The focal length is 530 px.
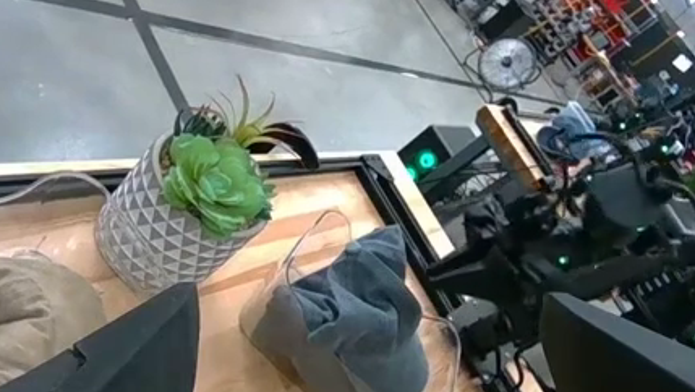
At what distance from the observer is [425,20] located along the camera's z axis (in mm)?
5245

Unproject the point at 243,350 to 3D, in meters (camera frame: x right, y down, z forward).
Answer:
(-0.117, 0.175, 0.585)

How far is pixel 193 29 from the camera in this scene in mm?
2422

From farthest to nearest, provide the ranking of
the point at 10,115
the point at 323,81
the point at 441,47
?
the point at 441,47 → the point at 323,81 → the point at 10,115

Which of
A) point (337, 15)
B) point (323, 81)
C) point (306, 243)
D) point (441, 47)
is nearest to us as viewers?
point (306, 243)

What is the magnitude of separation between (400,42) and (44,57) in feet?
10.24

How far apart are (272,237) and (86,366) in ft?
2.18

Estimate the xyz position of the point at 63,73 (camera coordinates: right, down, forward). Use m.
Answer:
(-0.933, -0.400, 1.751)

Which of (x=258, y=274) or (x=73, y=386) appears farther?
(x=258, y=274)

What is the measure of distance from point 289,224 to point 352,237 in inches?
5.33

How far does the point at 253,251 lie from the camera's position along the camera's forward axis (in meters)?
0.69

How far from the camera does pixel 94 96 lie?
1785mm

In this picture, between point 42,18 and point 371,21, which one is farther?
point 371,21

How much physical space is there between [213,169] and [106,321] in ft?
0.54

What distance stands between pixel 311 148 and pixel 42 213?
40.5 centimetres

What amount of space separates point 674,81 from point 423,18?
2370mm

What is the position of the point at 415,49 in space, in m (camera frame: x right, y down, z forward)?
(0.581, -1.243, 4.555)

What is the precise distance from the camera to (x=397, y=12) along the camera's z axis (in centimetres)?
482.5

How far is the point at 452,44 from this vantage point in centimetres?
528.2

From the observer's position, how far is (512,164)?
2008 millimetres

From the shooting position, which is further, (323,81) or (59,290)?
(323,81)

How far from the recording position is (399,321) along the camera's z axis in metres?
0.61

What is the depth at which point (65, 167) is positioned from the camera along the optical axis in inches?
22.20
